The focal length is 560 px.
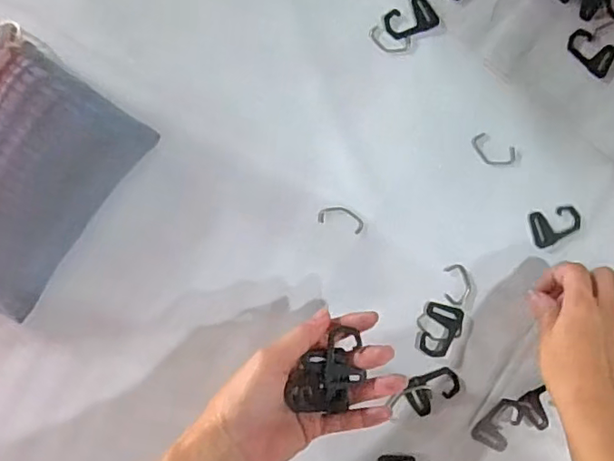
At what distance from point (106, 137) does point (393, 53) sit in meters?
0.23

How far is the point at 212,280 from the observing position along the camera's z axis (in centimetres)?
44.6

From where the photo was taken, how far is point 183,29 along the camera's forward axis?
1.508ft

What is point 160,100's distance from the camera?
0.44m

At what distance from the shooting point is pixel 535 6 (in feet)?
1.52

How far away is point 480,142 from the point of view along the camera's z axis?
0.45 meters

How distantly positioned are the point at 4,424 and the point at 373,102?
36.5 centimetres

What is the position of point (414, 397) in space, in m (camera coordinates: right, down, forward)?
(0.086, 0.131, 0.431)

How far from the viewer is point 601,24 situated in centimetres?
46.0

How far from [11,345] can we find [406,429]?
11.72 inches

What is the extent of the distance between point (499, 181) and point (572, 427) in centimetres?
20.1

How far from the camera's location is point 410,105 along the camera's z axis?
0.46m

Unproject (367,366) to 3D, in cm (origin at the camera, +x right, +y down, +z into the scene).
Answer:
(4.4, 9.6, 39.1)

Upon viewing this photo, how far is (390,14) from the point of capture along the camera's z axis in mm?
463

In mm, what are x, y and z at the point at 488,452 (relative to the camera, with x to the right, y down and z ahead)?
(144, 176, 424)

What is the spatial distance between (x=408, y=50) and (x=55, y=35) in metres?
0.27

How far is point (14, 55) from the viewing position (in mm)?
454

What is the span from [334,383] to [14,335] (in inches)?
9.21
